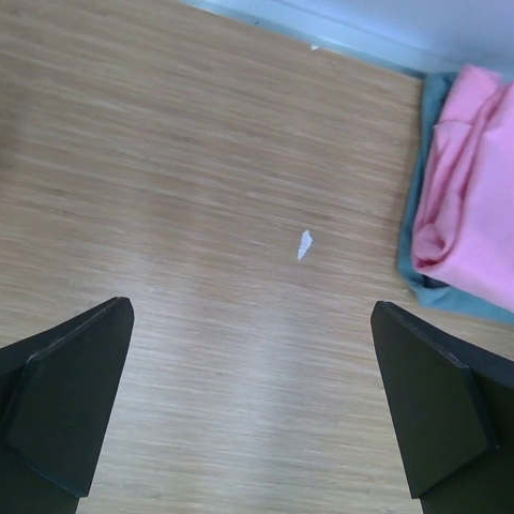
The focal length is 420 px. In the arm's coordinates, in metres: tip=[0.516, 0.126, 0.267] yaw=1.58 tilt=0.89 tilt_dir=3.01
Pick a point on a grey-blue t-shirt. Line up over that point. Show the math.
Grey-blue t-shirt: pixel (425, 293)
Spot straight below the gripper: (207, 275)
Offset right in the image ≈ 0.205 m
Offset up in the image ≈ -0.017 m
Image right, in the arm's axes = (cos(yaw), sin(yaw)) = (cos(1.58), sin(1.58)) = (-0.009, 1.000)
Image up, in the arm's axes = (-sin(yaw), cos(yaw)) = (-1.000, -0.009)
Move = offset right × image right + offset up × image up = 0.205 × (-0.009, 1.000) + (-0.017) × (-1.000, -0.009) = (0.015, 0.205) m
Goal = tip + move = (0.516, 0.126) + (0.015, 0.205) = (0.531, 0.331) m
Distance to move = √(0.015² + 0.205²) = 0.206 m
Lined up already (within 0.02 m)? 0.206 ≥ 0.02, so no
